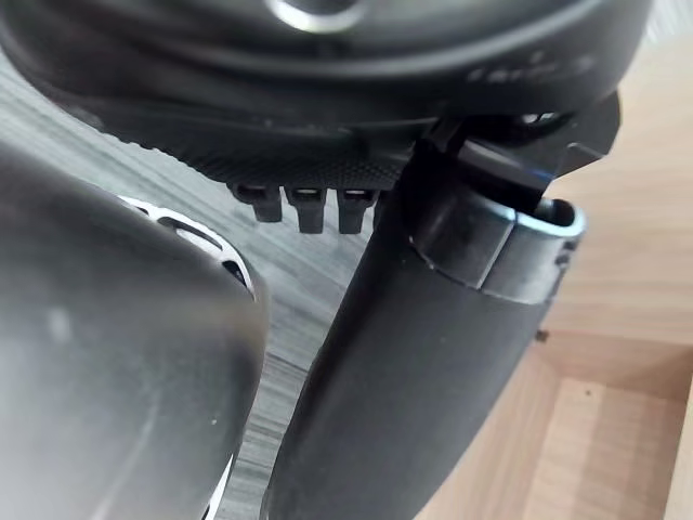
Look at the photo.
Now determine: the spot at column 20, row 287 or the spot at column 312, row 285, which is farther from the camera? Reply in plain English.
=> Depth comparison of the spot at column 20, row 287 and the spot at column 312, row 285: the farther is the spot at column 312, row 285.
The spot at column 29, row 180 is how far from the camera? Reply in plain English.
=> From the viewpoint of this photo, the spot at column 29, row 180 is 7.9cm away.
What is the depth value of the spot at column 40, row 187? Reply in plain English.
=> The scene depth at the spot at column 40, row 187 is 8.0cm.
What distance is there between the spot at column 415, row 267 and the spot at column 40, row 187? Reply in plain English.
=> Measured in 3D, the distance from the spot at column 415, row 267 to the spot at column 40, row 187 is 9.5cm.
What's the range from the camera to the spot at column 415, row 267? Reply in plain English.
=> The spot at column 415, row 267 appears at a camera distance of 5.0cm.
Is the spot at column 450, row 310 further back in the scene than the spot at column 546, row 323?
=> No
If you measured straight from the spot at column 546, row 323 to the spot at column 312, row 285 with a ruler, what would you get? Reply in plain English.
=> Straight-line distance, the spot at column 546, row 323 to the spot at column 312, row 285: 50.6cm.
